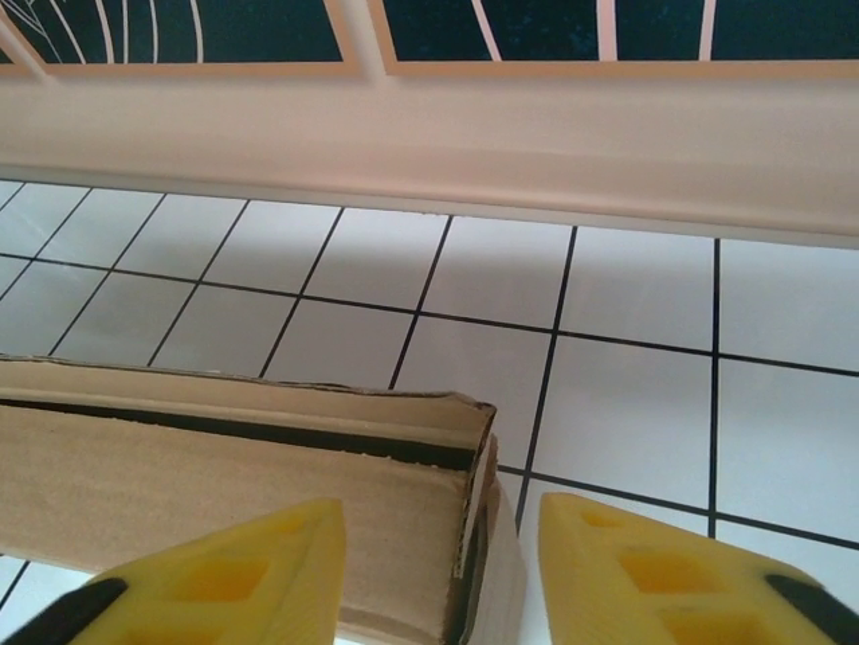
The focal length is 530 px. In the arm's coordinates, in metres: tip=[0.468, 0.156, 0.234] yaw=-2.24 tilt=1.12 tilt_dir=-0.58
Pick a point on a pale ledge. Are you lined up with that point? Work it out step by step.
Pale ledge: at (537, 148)
Where the gripper would land if it went straight down: (477, 588)
Offset right in the image ≈ 0.053 m
Offset up in the image ≈ 0.320 m
Image right, in the arm's axes = (cos(yaw), sin(yaw)) = (cos(-2.24), sin(-2.24)) = (-0.620, -0.784)
Image up, in the arm's axes = (-sin(yaw), cos(yaw)) = (0.784, -0.620)
Move = offset right × image right + offset up × image up = 0.053 × (-0.620, -0.784) + 0.320 × (0.784, -0.620) = (0.218, -0.240) m
New position = tip + move = (0.468, 0.156) + (0.218, -0.240) = (0.686, -0.084) m
Distance to move = √(0.218² + (-0.240)²) = 0.324 m
Lined up (within 0.02 m)? 0.324 ≥ 0.02, so no
